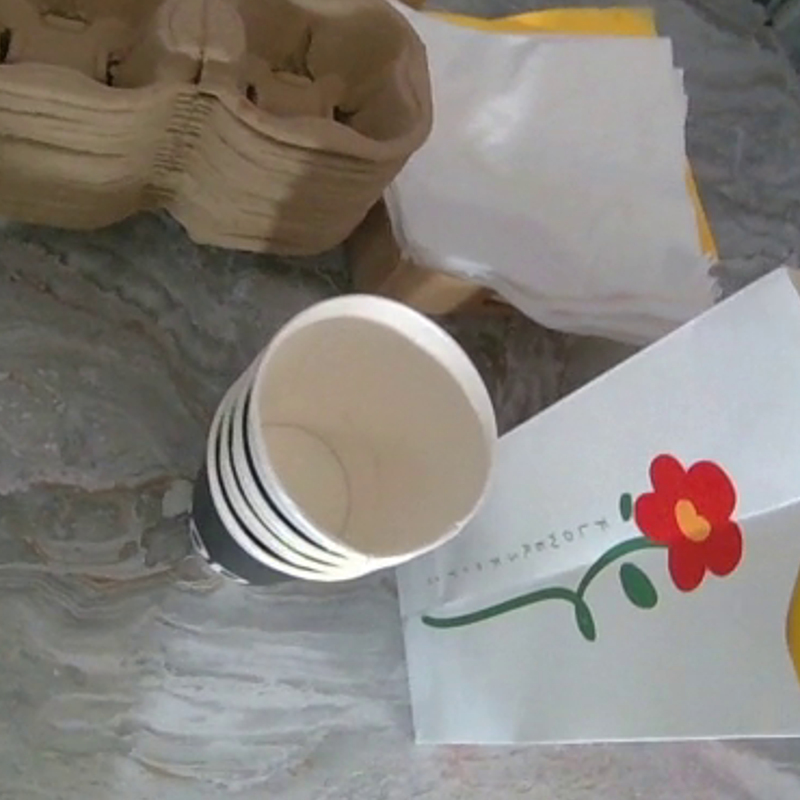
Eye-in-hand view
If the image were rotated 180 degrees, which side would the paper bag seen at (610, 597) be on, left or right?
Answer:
left
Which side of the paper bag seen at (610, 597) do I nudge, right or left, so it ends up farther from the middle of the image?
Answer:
left
